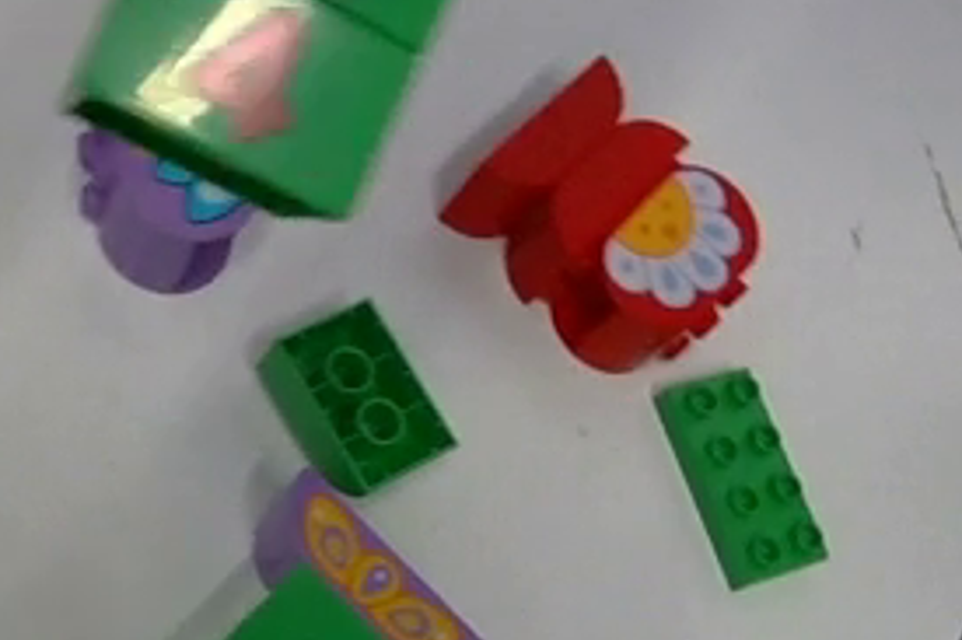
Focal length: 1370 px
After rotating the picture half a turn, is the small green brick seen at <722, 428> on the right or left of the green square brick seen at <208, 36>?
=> Left
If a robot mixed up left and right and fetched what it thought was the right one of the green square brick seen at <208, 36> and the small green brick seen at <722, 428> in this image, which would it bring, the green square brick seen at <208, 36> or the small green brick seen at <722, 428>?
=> The green square brick
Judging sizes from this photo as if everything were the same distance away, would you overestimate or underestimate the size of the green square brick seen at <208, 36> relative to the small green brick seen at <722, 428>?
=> Overestimate
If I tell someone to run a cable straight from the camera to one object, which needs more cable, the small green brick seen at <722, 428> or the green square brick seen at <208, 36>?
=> The small green brick
